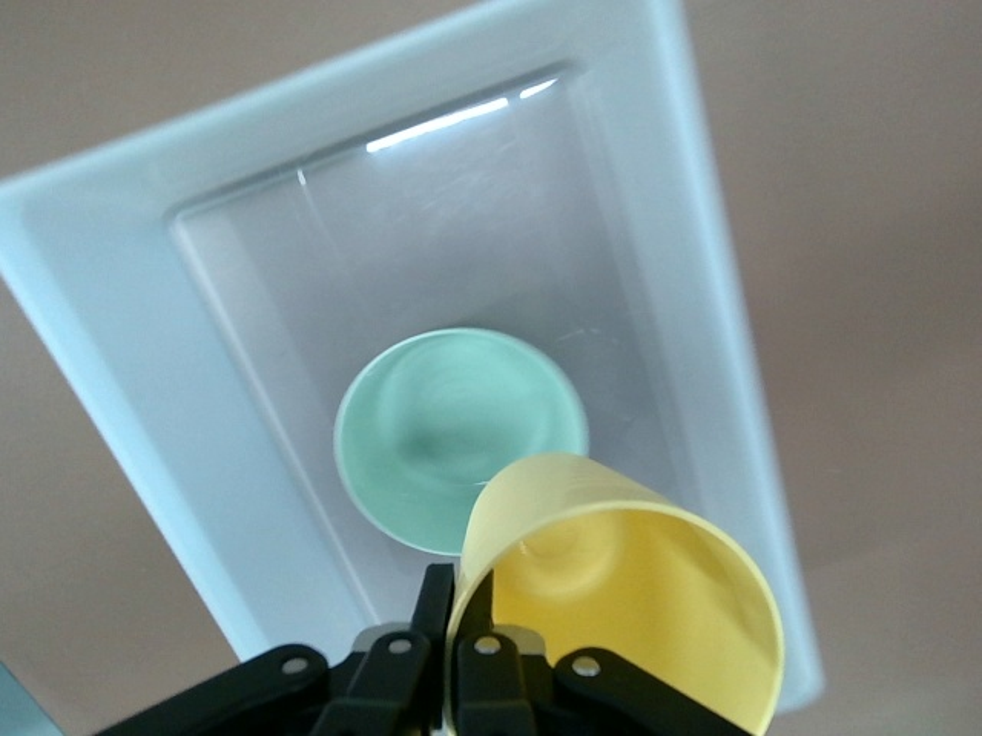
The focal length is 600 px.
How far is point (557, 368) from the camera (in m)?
0.33
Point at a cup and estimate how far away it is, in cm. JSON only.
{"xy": [645, 598], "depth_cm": 20.1}
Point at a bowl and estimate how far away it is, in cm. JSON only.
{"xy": [445, 437], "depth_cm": 34.2}
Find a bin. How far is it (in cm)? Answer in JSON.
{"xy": [123, 384], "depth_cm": 24.3}
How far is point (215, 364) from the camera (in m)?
0.31
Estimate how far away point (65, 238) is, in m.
0.23
